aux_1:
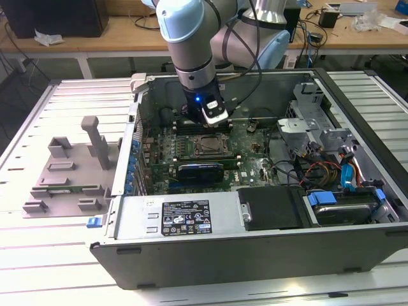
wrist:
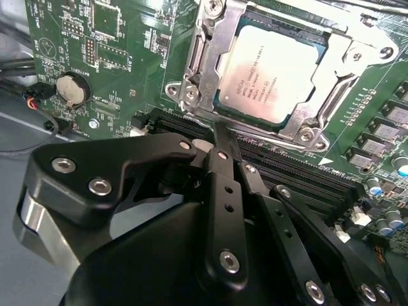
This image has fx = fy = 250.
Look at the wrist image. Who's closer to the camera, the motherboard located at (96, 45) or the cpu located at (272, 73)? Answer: The nearer one is the cpu.
